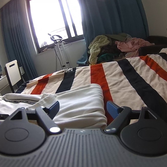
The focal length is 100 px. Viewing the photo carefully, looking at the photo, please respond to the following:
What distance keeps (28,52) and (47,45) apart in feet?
1.437

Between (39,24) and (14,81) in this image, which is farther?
(39,24)

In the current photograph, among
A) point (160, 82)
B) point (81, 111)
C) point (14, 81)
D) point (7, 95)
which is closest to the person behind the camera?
point (81, 111)

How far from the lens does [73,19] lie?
1613 mm

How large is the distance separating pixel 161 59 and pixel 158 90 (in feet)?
1.333

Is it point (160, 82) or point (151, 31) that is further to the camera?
point (151, 31)

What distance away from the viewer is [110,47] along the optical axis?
1.325 meters

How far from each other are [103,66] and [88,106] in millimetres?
446

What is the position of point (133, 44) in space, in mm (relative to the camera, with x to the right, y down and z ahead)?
(752, -578, 1204)

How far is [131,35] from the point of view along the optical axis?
5.110 feet

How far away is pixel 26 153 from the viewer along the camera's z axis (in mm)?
34

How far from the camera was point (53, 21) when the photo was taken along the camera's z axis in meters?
1.649

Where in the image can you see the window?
(56, 22)

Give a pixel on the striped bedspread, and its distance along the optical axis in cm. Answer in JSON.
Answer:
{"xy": [139, 79], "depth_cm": 44.8}

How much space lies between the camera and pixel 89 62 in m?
1.523

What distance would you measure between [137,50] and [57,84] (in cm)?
113.0

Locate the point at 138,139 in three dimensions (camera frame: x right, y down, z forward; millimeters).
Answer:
(33, 35, 44)

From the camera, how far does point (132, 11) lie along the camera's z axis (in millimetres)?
1318

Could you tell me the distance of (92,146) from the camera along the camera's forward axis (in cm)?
4.5
